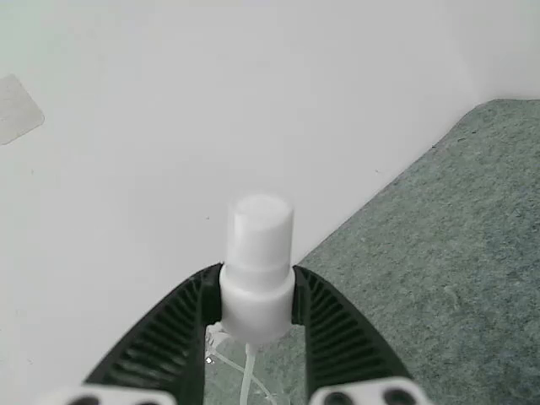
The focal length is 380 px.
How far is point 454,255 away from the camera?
0.302 metres

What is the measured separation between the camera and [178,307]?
10.6 cm

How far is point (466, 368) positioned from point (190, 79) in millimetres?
328

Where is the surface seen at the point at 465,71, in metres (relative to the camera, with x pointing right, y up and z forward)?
(0.232, 0.152, 0.446)

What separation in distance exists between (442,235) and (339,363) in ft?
0.898

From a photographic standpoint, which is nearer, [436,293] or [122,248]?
[436,293]

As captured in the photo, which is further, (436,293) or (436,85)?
(436,85)

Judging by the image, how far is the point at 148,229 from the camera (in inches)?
16.24

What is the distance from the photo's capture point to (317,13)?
388 mm

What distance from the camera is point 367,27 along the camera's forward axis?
40.4 centimetres

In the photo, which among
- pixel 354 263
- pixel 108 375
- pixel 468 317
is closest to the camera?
pixel 108 375

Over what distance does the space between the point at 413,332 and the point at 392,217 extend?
5.74 inches

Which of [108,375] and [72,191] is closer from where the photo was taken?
[108,375]

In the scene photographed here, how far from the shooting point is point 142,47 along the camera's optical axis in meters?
0.354

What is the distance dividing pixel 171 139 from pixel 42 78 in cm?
12.3

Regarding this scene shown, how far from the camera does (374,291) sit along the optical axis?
1.077 feet

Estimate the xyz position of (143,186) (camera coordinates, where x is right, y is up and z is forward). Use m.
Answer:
(-0.129, 0.015, 0.400)

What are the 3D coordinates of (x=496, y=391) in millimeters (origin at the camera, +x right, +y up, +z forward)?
(125, -103, 205)

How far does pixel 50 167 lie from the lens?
0.371 metres

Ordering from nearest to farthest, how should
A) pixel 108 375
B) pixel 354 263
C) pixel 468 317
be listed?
pixel 108 375 < pixel 468 317 < pixel 354 263

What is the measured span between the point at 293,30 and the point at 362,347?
0.361 metres

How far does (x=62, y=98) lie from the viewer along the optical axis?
0.353 m

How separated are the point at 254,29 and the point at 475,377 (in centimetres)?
34.0
